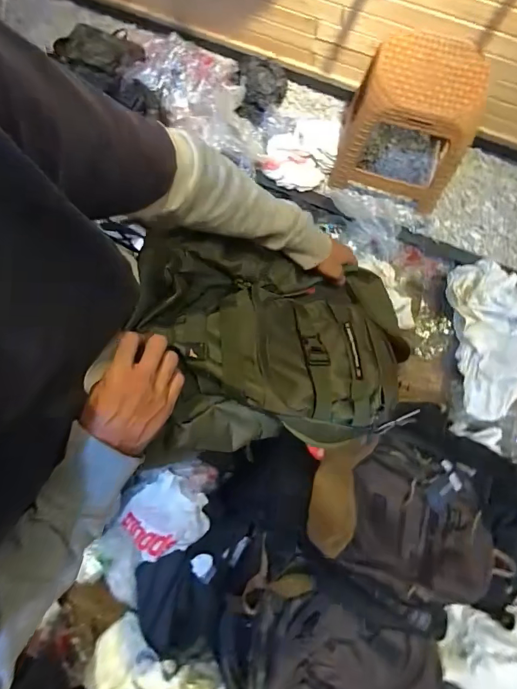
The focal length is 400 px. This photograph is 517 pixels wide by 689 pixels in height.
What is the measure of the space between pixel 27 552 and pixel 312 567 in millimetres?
858

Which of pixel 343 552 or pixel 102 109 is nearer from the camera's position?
pixel 102 109

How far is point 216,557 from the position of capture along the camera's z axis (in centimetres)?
127.9

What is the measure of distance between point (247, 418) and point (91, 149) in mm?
355

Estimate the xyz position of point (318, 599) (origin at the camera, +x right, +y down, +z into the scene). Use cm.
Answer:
(15.3, 60.8, 107.8)

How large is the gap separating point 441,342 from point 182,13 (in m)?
1.560

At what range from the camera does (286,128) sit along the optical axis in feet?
4.297

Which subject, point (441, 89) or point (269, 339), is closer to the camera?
point (269, 339)

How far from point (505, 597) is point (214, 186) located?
1.303 meters

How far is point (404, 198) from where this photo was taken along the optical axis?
1333 mm

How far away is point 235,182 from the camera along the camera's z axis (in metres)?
0.440

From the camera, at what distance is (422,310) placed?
143.9 cm

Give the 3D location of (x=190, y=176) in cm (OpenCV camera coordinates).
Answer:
(-7.2, -18.4, 40.6)

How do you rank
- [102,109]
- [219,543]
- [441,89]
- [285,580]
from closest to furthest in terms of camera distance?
[102,109] → [441,89] → [285,580] → [219,543]

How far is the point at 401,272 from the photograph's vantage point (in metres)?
1.374

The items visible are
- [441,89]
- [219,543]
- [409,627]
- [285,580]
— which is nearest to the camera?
[441,89]

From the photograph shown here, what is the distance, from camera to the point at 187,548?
130.7cm

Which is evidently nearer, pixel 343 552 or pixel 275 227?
pixel 275 227

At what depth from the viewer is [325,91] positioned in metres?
1.388

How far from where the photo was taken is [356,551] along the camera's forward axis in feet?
3.388

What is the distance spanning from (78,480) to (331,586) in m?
0.899

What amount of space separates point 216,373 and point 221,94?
1.219 metres

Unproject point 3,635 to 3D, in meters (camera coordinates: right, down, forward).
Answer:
(-0.200, 0.223, 0.364)
